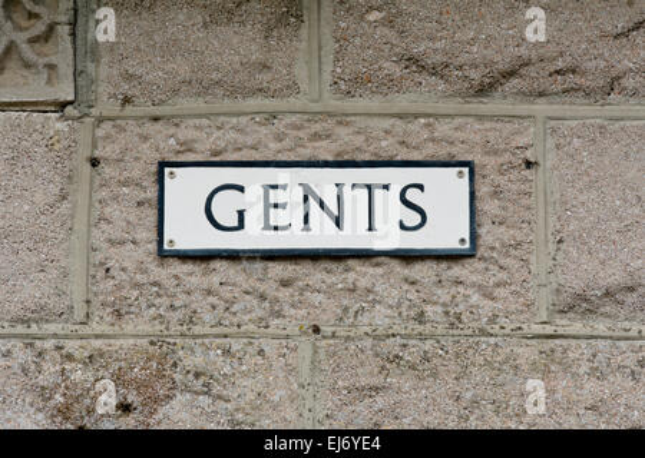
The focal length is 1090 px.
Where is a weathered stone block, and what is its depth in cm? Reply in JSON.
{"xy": [310, 279], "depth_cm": 112.0}
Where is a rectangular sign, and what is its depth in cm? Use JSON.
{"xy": [318, 209], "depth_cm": 111.1}
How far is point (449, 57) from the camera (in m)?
1.134
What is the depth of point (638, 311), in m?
1.120
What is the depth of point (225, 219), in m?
1.112
